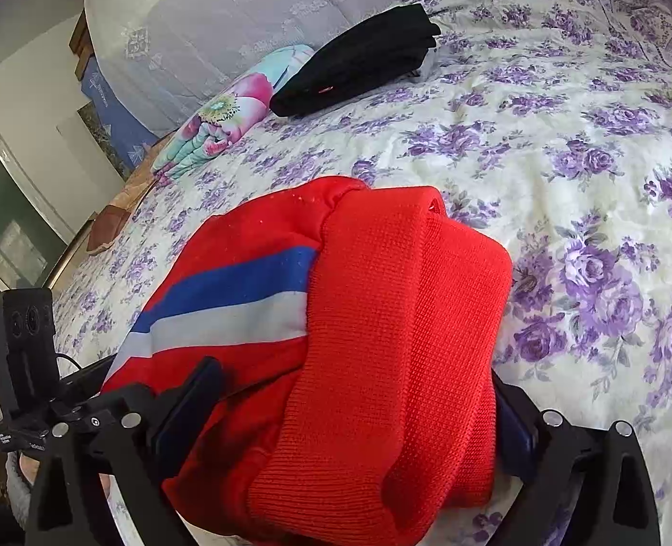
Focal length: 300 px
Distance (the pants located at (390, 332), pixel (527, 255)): 8 cm.
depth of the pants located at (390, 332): 8 cm.
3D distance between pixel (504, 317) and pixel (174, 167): 81 cm.
